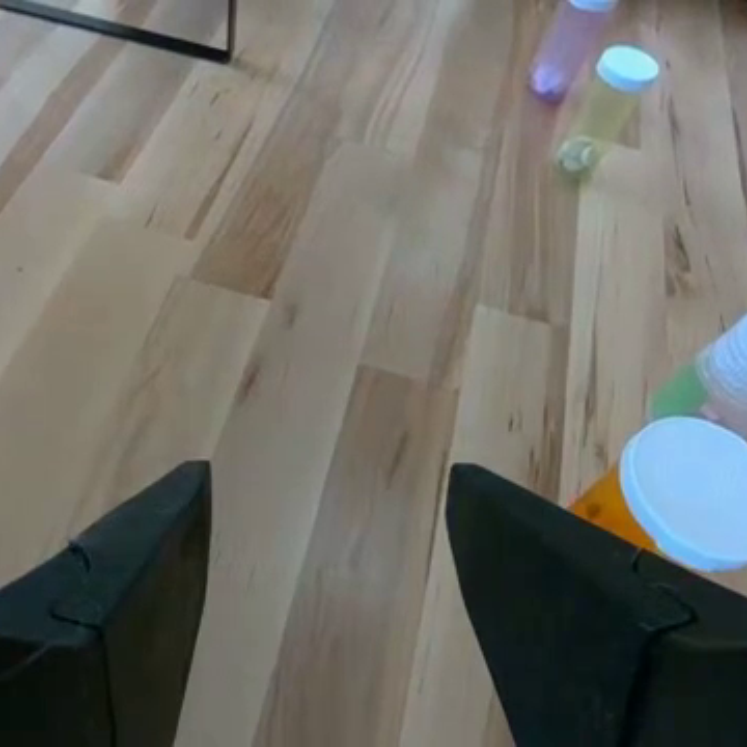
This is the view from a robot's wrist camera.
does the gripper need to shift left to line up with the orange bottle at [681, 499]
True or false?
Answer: false
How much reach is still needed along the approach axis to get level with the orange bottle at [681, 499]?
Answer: ~3 in
